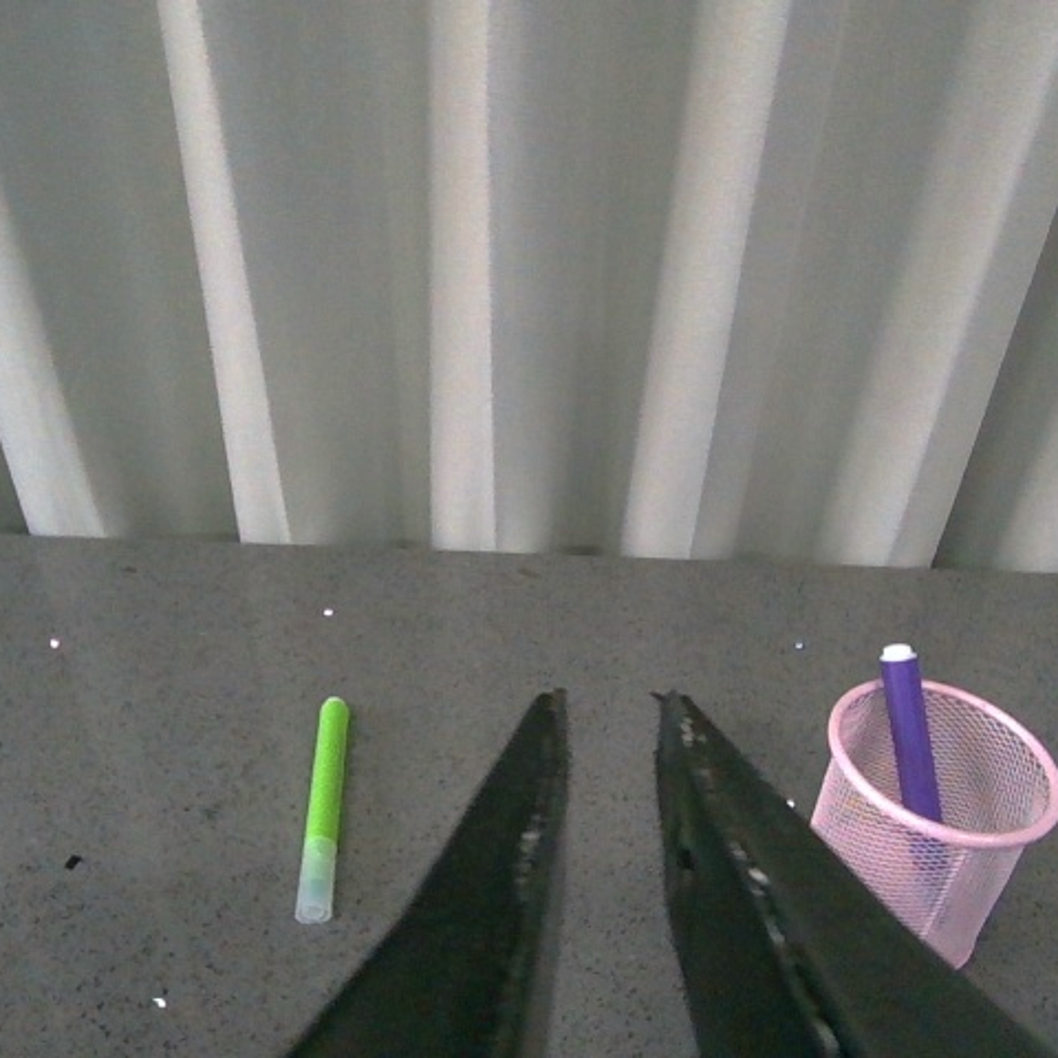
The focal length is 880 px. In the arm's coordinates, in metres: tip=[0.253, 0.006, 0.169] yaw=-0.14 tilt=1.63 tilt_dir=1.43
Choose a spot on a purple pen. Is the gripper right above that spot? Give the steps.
Purple pen: pixel (898, 662)
Spot straight below the gripper: below the picture
Offset right in the picture ≈ 0.156 m
Offset up in the picture ≈ 0.231 m
Picture right, in the arm's axes = (cos(yaw), sin(yaw)) = (cos(-0.14), sin(-0.14)) = (0.990, -0.140)
Picture up, in the arm's axes = (-sin(yaw), cos(yaw)) = (0.140, 0.990)
Move = offset right × picture right + offset up × picture up = 0.156 × (0.990, -0.140) + 0.231 × (0.140, 0.990) = (0.187, 0.207) m
New position = tip + move = (0.253, 0.006) + (0.187, 0.207) = (0.440, 0.213) m
Distance to move = √(0.187² + 0.207²) = 0.279 m
Lined up (within 0.02 m)? 0.279 ≥ 0.02, so no
